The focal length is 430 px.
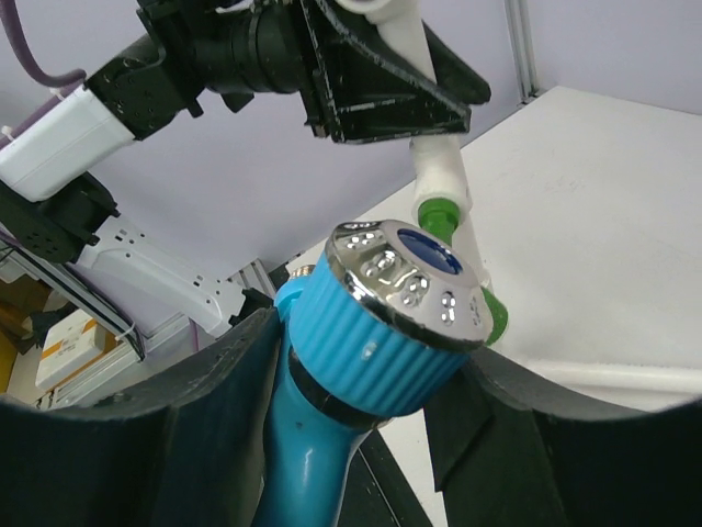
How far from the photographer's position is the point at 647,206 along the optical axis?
0.594m

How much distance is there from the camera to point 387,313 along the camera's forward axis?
86 millimetres

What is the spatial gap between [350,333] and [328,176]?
0.785 metres

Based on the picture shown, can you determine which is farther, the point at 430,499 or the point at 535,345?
the point at 535,345

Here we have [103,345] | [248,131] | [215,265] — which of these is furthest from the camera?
[103,345]

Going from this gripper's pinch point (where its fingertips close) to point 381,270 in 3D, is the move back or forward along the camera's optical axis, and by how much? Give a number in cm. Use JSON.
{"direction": "back", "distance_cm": 5.8}

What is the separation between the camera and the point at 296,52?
260 millimetres

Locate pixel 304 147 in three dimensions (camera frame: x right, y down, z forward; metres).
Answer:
(-0.090, -0.227, 0.802)

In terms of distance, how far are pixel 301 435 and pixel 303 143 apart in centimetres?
74.6

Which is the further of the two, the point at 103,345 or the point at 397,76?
the point at 103,345

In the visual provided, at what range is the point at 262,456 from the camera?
0.118 meters

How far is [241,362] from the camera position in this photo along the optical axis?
100 mm

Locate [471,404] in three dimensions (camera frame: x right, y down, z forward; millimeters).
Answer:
(25, 28, 89)

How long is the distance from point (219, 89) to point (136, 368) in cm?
67.5

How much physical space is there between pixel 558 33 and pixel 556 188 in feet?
1.157

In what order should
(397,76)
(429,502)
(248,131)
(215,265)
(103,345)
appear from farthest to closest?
(103,345) > (215,265) > (248,131) > (429,502) > (397,76)

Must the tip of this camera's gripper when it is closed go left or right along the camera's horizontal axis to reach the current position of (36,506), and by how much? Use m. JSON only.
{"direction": "left", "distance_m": 0.029}

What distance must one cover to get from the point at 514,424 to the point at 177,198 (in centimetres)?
79.0

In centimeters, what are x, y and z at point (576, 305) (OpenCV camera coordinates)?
(28.3, 4.6, 53.7)

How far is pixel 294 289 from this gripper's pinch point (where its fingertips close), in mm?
25

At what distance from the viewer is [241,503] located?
102mm

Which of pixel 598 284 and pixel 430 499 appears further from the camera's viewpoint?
pixel 598 284

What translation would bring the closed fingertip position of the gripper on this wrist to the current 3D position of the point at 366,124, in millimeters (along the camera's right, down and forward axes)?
(11, -114, 135)

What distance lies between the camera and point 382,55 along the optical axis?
0.251 meters

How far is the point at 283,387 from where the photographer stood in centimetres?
11.2

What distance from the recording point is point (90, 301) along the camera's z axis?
76.7cm

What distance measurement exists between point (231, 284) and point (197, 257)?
300 millimetres
